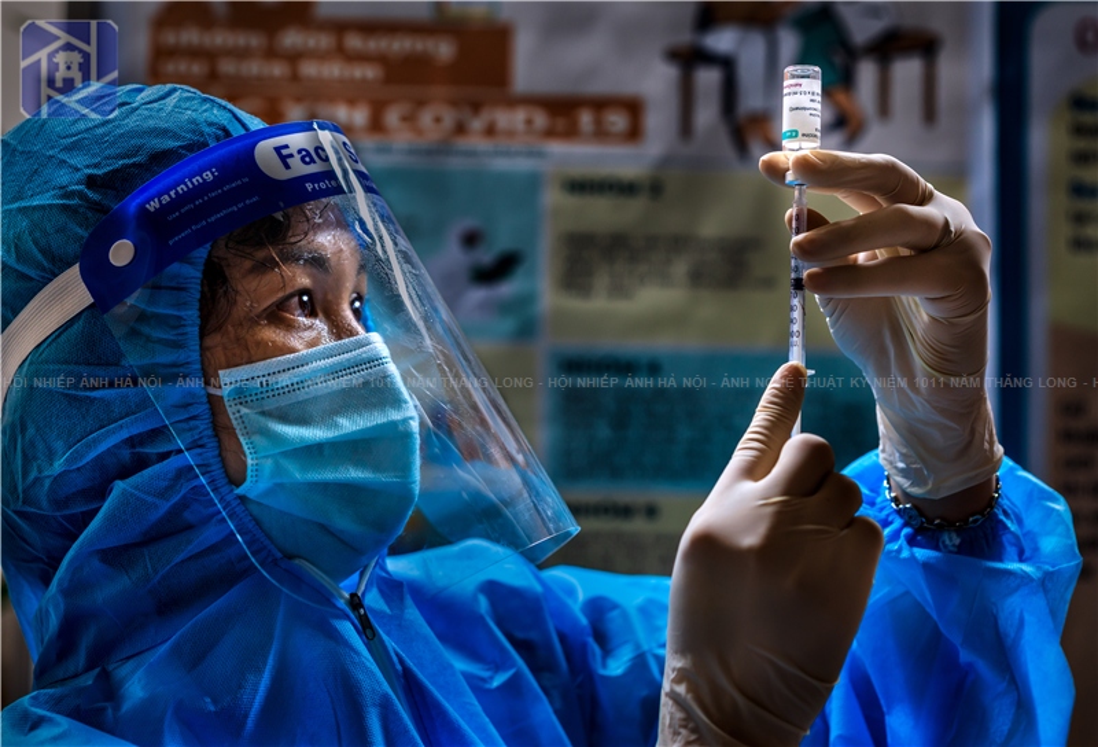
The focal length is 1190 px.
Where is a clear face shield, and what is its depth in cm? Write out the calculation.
Position in the image: (314, 390)
Opposite edges: (158, 176), (533, 559)
Apparent size = sqrt((533 - 158)**2 + (559 - 176)**2) = 536 px
Physical size ~ 24.1 cm
Depth = focal length * physical size / apparent size = 1190 * 24.1 / 536 = 53.5 cm
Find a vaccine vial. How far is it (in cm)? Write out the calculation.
Position in the image: (800, 107)
Opposite edges: (799, 150), (803, 65)
Apparent size = sqrt((803 - 799)**2 + (150 - 65)**2) = 85 px
Physical size ~ 3.8 cm
Depth = focal length * physical size / apparent size = 1190 * 3.8 / 85 = 53.2 cm
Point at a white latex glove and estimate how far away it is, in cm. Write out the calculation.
Position in the image: (905, 311)
Opposite edges: (850, 154), (965, 486)
Apparent size = sqrt((965 - 850)**2 + (486 - 154)**2) = 351 px
Physical size ~ 16.4 cm
Depth = focal length * physical size / apparent size = 1190 * 16.4 / 351 = 55.6 cm
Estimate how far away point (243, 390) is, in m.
0.527
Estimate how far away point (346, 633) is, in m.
0.548
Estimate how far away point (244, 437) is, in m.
0.528
